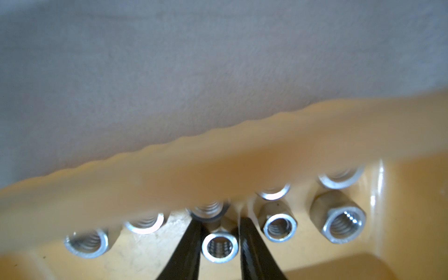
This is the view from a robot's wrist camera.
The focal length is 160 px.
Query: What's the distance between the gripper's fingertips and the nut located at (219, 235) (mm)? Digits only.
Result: 10
